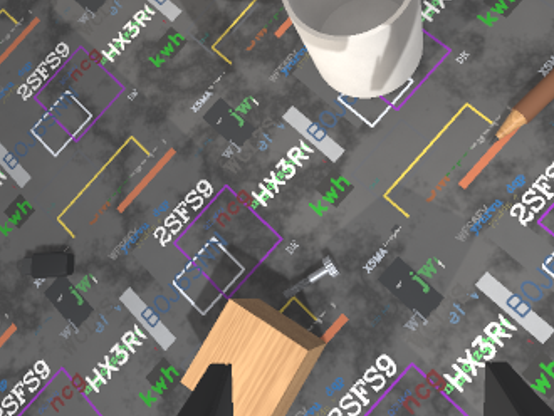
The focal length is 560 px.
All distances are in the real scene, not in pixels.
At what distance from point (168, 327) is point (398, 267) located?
0.551ft

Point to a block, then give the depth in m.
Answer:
(257, 361), 0.333 m

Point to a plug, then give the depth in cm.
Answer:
[49, 265], 43.3 cm

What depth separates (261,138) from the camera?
1.360 feet

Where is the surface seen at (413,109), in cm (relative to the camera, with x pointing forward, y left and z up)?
(38.6, -9.6, 6.9)

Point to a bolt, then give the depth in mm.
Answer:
(314,277), 378 mm

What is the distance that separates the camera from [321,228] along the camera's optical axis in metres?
0.392

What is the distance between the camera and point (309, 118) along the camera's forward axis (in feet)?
1.333

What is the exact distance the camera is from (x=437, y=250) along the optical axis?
368mm

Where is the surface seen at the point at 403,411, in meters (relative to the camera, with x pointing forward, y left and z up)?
(0.360, -0.080, -0.129)

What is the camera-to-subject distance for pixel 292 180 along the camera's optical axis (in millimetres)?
403

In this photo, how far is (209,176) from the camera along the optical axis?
42.1 centimetres

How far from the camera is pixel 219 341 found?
1.120ft

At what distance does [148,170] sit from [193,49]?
0.330 ft

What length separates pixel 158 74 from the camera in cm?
44.6

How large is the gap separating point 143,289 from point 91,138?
128mm
